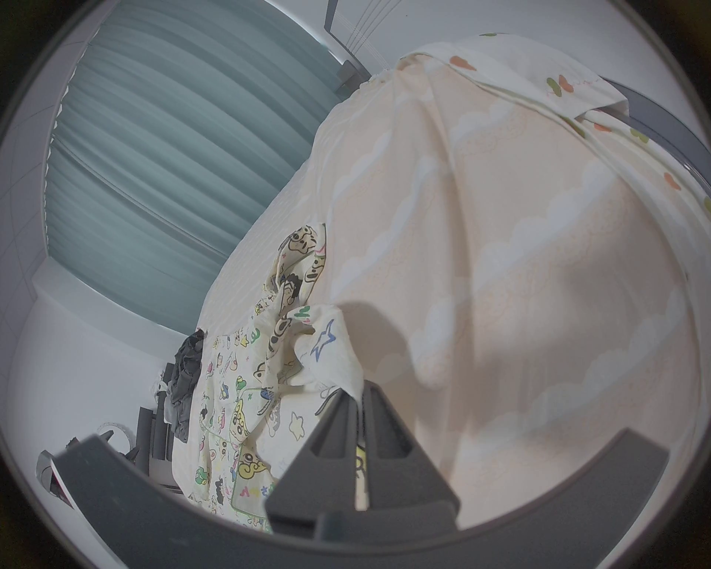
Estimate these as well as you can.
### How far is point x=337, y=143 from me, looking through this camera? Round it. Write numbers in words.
twenty centimetres

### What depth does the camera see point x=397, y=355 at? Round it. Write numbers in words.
ten centimetres

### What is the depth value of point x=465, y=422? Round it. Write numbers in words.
seven centimetres

